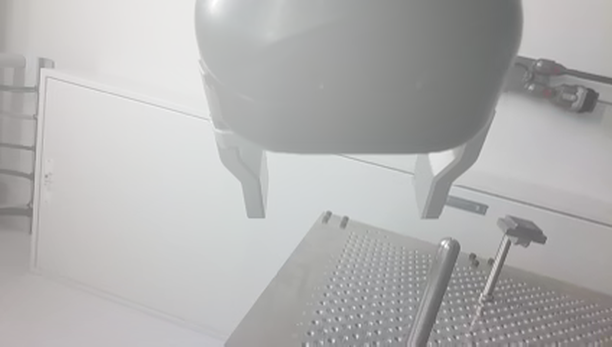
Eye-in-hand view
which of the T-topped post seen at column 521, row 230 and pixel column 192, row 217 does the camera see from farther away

pixel column 192, row 217

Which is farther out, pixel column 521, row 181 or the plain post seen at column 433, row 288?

pixel column 521, row 181

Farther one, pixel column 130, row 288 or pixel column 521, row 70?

pixel column 130, row 288

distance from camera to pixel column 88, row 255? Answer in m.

about 1.44 metres

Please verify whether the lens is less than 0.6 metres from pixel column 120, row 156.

no

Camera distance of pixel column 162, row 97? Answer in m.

about 1.31 metres

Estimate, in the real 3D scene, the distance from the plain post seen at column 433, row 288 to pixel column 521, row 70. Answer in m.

about 1.17 metres

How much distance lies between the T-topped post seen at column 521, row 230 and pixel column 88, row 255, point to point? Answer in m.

about 1.36 metres

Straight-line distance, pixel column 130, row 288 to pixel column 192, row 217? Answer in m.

about 0.35 metres

